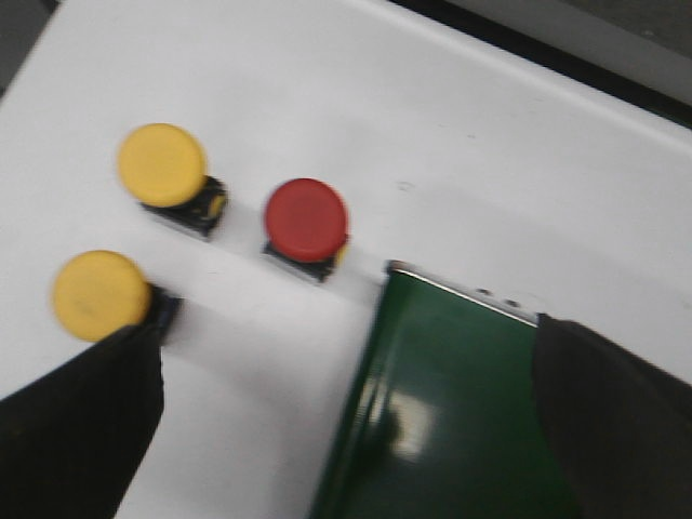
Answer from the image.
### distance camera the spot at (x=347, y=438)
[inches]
9 inches

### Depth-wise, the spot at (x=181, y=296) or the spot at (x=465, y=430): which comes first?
The spot at (x=465, y=430)

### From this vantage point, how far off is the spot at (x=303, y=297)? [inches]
12 inches

